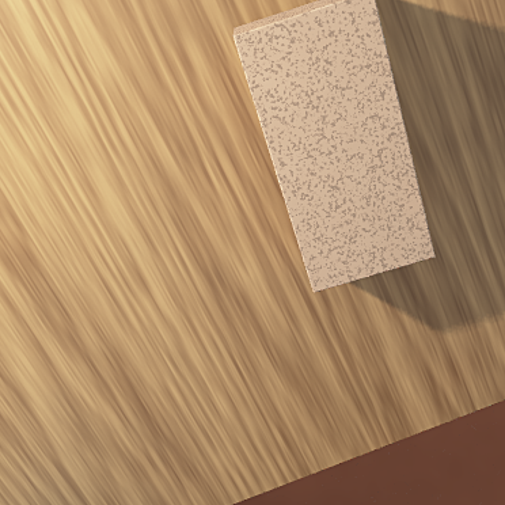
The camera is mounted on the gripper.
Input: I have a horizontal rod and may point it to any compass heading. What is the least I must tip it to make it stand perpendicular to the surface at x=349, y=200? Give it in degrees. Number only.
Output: 90
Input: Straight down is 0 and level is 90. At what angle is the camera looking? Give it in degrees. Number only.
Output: 21
